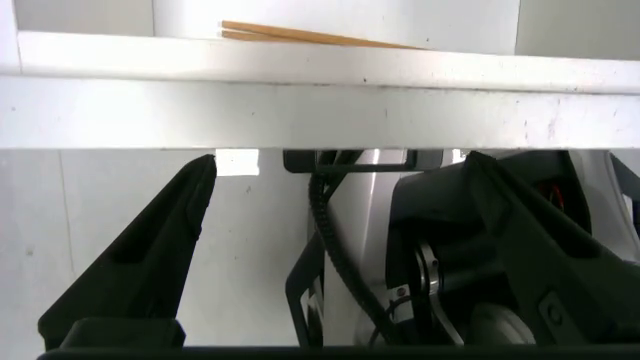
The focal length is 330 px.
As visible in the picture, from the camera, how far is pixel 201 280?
26.21 inches

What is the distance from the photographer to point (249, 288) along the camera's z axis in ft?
2.27

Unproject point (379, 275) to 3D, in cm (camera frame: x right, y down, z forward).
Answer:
(7.6, 11.3, 41.3)

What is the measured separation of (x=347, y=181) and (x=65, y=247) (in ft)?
1.84

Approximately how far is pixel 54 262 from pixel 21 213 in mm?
105

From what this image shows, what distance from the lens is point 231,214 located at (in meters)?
0.64

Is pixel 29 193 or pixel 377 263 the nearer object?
pixel 377 263

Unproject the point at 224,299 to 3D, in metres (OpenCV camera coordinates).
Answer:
(-0.198, 0.237, 0.683)

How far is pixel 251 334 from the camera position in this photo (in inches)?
28.42

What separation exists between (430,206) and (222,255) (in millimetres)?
428

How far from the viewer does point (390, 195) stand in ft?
1.29

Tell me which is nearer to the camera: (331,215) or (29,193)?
(331,215)

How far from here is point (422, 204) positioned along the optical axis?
417mm

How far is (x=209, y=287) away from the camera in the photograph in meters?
0.67

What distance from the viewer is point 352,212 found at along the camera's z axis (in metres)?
0.40

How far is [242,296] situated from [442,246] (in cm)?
44.2

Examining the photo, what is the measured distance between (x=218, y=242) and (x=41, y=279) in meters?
0.33

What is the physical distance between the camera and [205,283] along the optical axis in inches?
26.30

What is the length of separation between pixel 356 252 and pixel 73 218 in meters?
0.54

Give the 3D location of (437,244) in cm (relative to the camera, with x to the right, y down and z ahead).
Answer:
(15.7, 7.8, 43.8)
